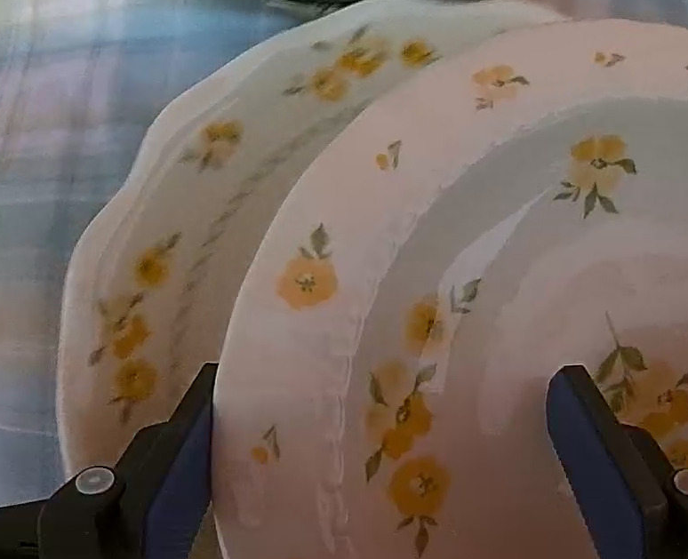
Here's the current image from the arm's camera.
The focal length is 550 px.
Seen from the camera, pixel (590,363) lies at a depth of 124 mm.
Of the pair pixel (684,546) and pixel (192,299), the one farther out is pixel (192,299).
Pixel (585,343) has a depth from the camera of 125 mm.
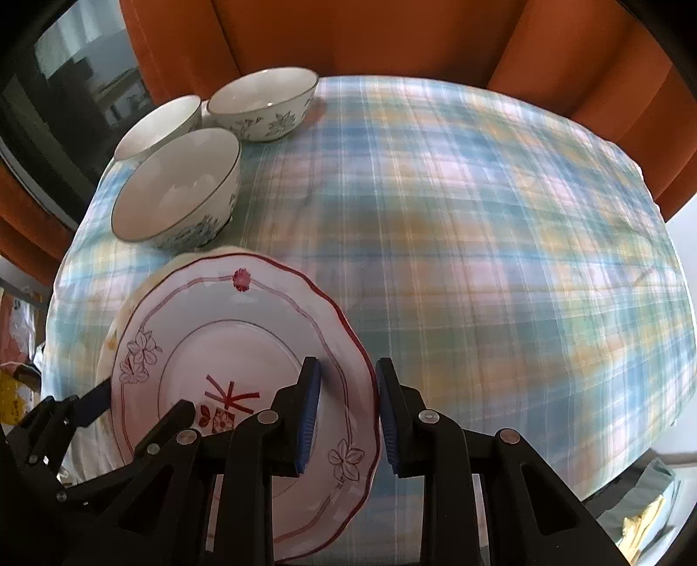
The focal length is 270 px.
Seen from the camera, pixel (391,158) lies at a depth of 254 mm.
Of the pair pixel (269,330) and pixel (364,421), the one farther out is pixel (269,330).
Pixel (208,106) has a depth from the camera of 205 mm.
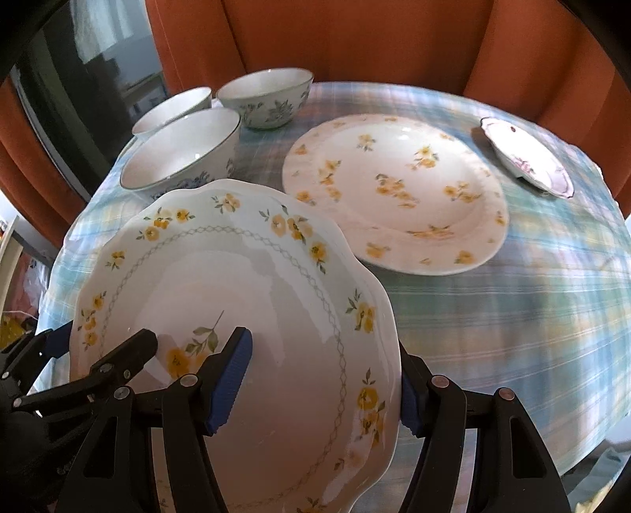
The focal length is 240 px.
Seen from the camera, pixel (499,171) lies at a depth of 229 mm.
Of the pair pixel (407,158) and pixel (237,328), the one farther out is pixel (407,158).
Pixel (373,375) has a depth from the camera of 87 mm.
